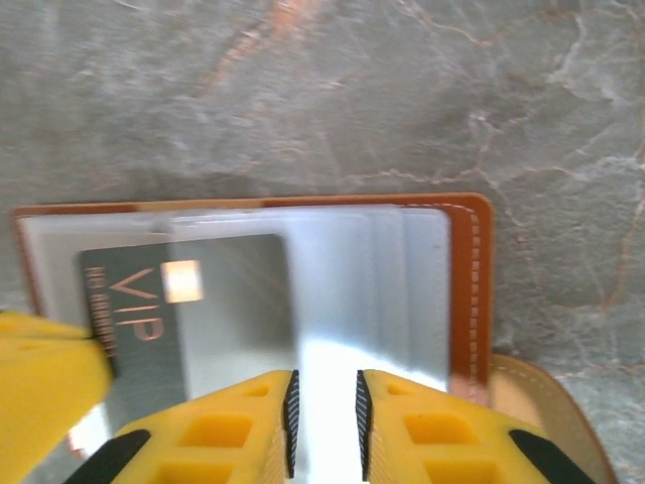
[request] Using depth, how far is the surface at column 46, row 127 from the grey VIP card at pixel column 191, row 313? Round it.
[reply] Approximately 8 centimeters
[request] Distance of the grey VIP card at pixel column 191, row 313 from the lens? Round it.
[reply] Approximately 11 centimeters
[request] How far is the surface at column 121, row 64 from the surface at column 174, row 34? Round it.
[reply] Approximately 2 centimeters
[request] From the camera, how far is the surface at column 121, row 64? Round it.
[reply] Approximately 12 centimeters
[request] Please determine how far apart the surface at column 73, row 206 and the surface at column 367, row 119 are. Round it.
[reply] Approximately 11 centimeters
